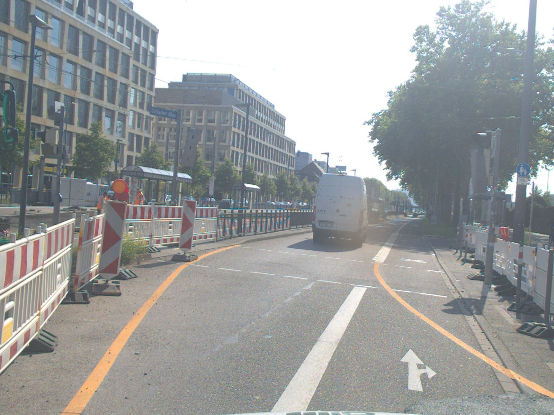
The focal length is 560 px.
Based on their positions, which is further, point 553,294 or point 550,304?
point 553,294

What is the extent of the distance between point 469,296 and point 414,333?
407cm

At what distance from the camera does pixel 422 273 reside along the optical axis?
14.2 metres

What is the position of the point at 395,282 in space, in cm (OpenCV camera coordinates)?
(249, 151, 1170)

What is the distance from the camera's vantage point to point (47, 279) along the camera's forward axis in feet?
18.4

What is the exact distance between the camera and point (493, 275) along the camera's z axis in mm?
12880

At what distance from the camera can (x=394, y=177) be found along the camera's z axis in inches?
2895

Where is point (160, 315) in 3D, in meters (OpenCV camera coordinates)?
(-1.46, 1.29, 7.08)

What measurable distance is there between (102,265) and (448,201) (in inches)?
2741

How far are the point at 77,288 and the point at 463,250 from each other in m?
18.2

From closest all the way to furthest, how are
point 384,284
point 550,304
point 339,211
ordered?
point 550,304, point 384,284, point 339,211

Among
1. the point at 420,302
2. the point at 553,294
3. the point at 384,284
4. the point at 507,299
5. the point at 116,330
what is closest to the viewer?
the point at 116,330

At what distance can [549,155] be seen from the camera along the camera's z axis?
45451 mm

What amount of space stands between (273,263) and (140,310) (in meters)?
6.32

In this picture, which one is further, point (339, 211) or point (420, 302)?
point (339, 211)

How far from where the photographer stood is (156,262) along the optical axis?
38.4ft

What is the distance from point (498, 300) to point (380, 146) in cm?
3476

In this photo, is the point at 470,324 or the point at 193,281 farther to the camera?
the point at 193,281

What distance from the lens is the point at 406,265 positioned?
1575cm

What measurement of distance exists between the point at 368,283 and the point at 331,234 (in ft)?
33.8

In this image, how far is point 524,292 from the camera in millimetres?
11069

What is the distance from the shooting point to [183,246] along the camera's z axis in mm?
12478

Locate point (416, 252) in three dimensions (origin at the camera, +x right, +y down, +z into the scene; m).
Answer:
(5.24, 1.64, 20.88)
